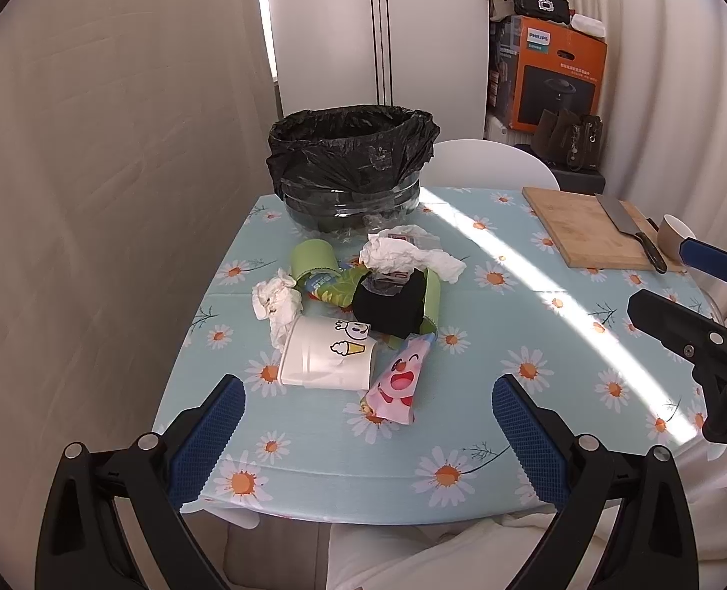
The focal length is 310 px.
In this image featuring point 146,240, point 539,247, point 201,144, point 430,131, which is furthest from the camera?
point 201,144

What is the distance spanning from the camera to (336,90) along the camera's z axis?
1195 millimetres

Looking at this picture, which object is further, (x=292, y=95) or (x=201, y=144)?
(x=292, y=95)

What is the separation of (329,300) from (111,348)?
1.407ft

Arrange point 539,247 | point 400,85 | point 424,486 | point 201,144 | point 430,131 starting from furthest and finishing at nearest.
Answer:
point 400,85, point 201,144, point 539,247, point 430,131, point 424,486

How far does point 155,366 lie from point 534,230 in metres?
0.815

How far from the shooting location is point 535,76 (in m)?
0.837

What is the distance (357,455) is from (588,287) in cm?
41.8

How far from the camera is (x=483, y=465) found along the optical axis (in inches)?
9.82

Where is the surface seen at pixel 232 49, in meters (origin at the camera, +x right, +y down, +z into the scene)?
(-0.442, -0.819, 0.712)

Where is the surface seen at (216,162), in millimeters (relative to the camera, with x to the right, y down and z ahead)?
(-436, -389, 774)

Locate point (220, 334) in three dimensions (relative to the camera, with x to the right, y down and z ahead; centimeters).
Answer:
(-19.3, 5.3, 38.3)

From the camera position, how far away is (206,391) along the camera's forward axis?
0.324 meters

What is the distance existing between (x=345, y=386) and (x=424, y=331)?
0.326 ft

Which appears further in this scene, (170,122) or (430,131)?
(170,122)

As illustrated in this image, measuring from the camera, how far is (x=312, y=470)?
0.855 feet

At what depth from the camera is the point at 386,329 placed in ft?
1.113

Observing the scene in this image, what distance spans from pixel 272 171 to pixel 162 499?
0.452 m

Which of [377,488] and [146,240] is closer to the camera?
[377,488]

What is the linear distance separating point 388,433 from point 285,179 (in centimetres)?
33.6

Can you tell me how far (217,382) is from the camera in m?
0.333

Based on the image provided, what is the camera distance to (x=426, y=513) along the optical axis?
0.224m

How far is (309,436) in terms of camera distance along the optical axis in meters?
0.286
